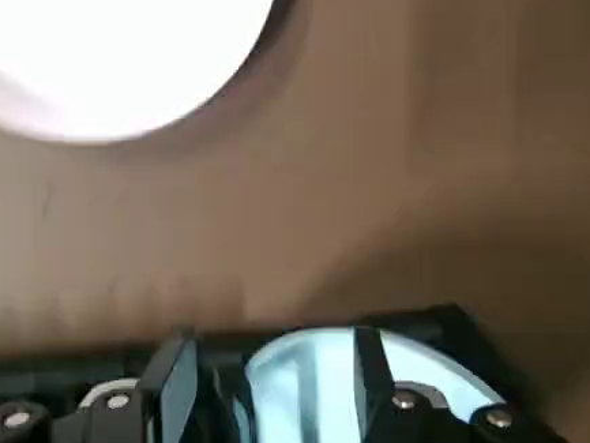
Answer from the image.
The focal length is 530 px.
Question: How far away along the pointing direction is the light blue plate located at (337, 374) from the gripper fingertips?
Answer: 12.2 cm.

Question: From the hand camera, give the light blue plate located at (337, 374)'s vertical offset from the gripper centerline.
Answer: Down 7.3 cm.

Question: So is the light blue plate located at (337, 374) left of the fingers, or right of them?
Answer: Right.

